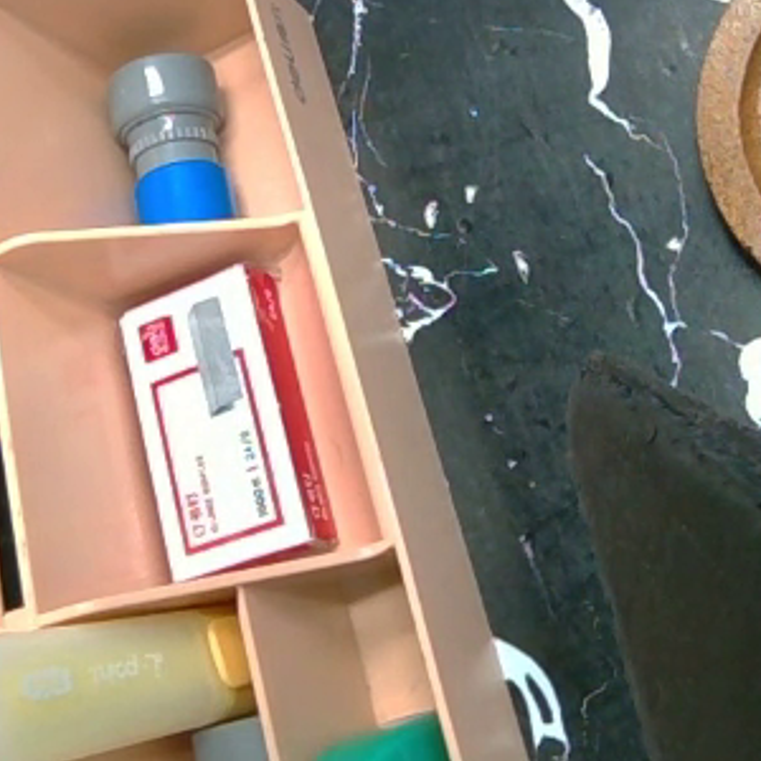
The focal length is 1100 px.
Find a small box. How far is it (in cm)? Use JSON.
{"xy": [219, 404], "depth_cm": 26.1}
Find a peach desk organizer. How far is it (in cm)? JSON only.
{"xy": [19, 24], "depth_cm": 29.7}
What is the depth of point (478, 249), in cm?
28.4
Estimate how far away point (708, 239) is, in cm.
25.6
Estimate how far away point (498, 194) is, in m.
0.284
